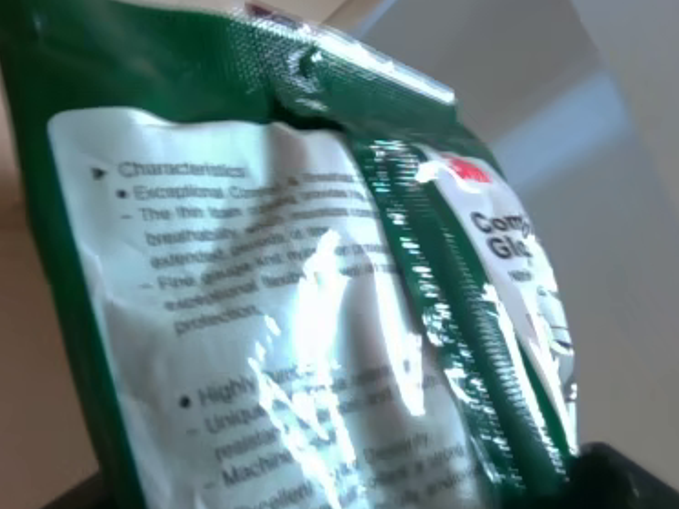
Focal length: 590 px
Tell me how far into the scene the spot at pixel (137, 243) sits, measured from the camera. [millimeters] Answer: roughly 81 mm
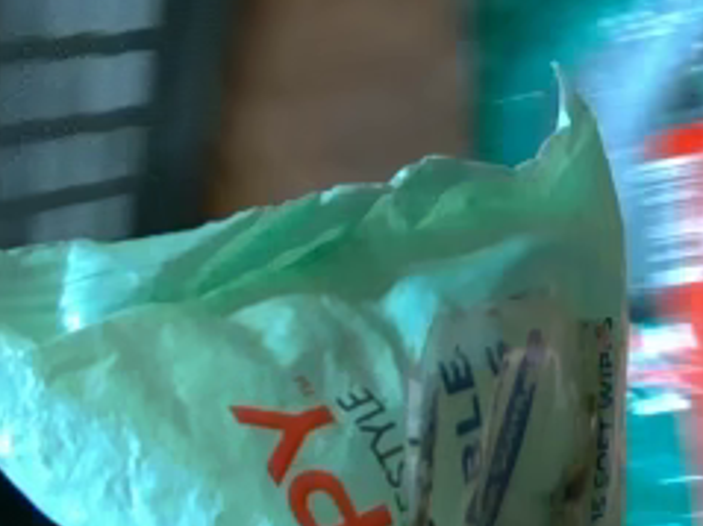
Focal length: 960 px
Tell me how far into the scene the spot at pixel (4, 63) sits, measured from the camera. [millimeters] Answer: roughly 380 mm
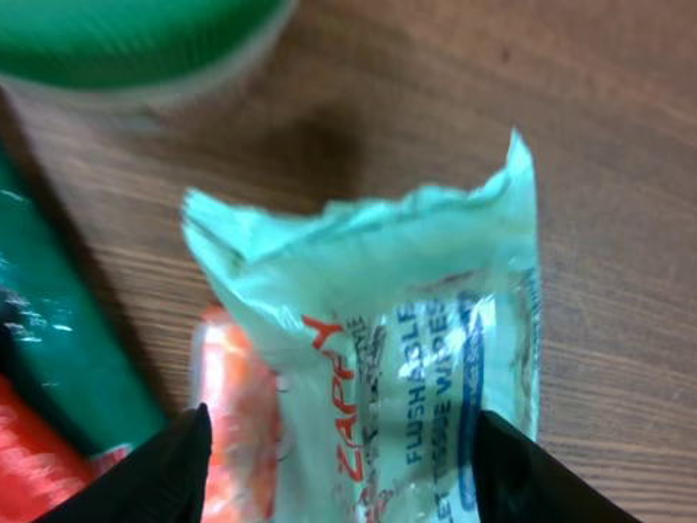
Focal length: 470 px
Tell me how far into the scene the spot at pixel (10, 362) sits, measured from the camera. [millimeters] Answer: roughly 108 mm
